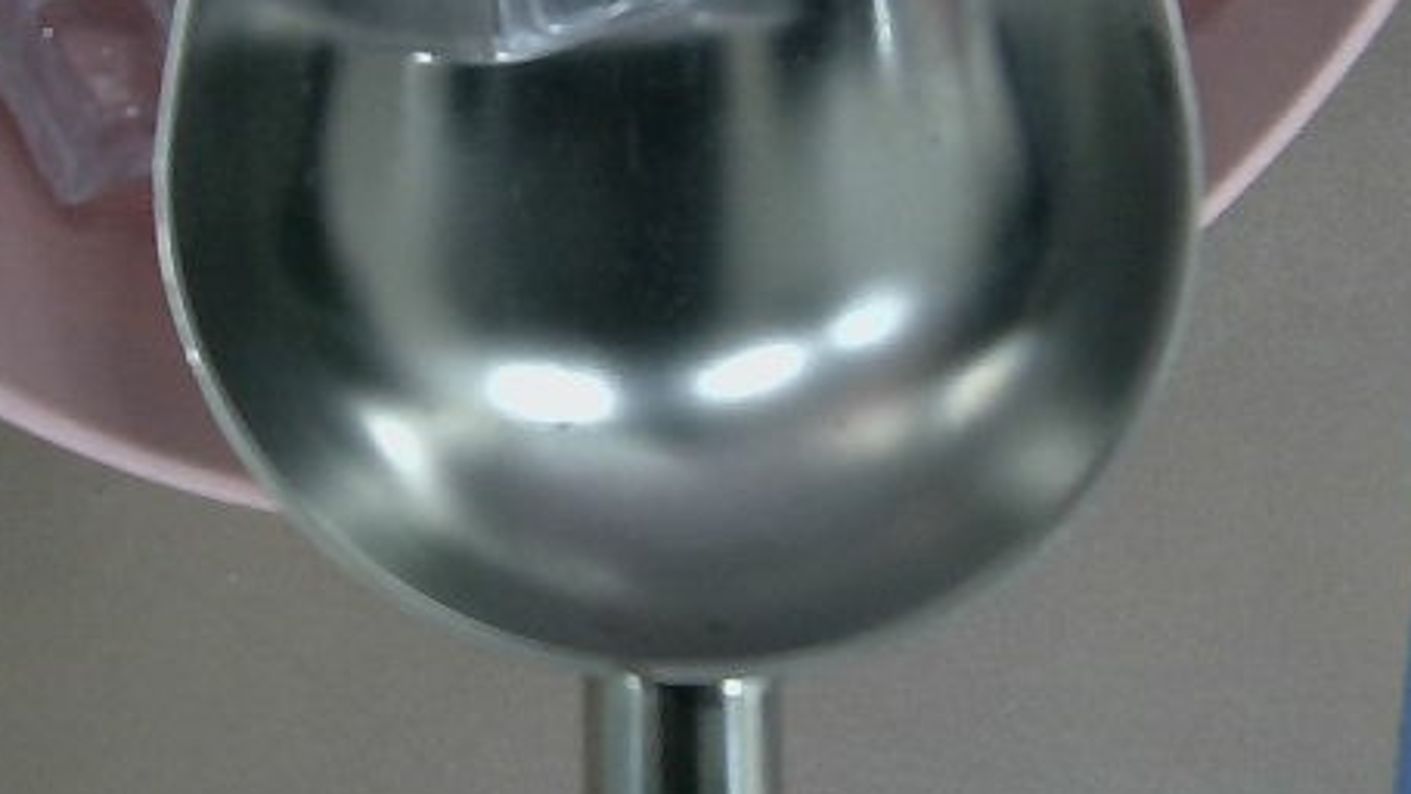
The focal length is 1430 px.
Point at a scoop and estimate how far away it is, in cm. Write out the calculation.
Position in the image: (677, 345)
Endpoints: (179, 316), (1187, 243)
Apparent size = √((1187 − 179)² + (316 − 243)²) = 1011 px
Physical size ≈ 9.2 cm
Depth = focal length × physical size / apparent size = 1430 × 9.2 / 1011 = 13.0 cm
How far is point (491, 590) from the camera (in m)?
0.128
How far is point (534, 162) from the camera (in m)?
0.146
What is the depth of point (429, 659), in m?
0.263
